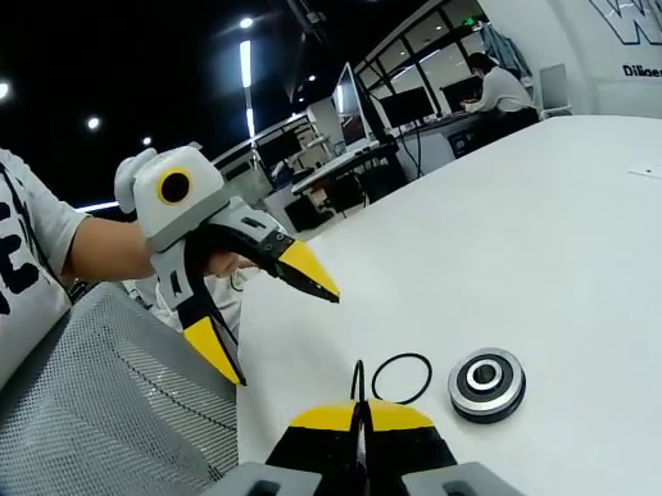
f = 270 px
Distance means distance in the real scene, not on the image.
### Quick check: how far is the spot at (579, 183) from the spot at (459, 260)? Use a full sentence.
distance from the spot at (579, 183) to the spot at (459, 260) is roughly 23.3 cm

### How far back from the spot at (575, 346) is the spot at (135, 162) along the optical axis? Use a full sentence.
Relative to the camera, the spot at (135, 162) is deeper than the spot at (575, 346) by 7.2 cm.

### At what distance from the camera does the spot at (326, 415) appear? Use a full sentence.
Along the camera's viewing axis, the spot at (326, 415) is 8.0 cm out.

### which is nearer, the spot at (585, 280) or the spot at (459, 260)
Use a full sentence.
Between the spot at (585, 280) and the spot at (459, 260), the one more in the foreground is the spot at (585, 280).

